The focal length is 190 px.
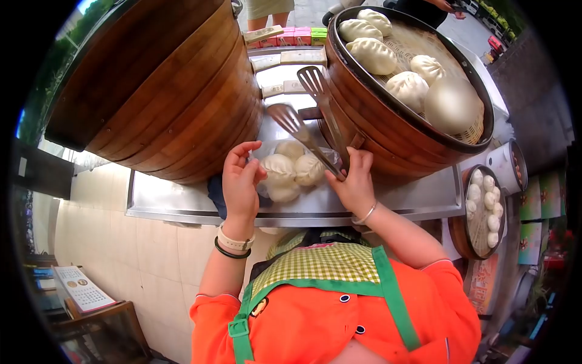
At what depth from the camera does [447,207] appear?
46.5 centimetres

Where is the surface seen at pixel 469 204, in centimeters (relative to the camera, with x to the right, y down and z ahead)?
(68.2, 6.4, 49.1)

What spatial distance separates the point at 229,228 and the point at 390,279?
241 millimetres

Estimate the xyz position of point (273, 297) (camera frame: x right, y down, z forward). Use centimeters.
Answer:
(-2.7, 12.5, 18.6)

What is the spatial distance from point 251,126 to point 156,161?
24.8 centimetres

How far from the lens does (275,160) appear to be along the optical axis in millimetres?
397

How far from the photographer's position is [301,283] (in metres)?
0.198

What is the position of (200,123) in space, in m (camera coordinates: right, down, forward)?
(-0.162, -0.108, 0.269)

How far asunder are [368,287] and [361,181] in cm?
18.7

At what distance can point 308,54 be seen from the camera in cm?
28.1

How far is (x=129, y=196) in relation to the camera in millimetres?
474

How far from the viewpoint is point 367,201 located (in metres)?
0.322

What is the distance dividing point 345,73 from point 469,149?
0.244 meters

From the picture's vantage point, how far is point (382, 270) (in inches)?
8.00

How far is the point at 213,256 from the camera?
0.932 ft

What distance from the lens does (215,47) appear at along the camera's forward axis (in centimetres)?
19.4
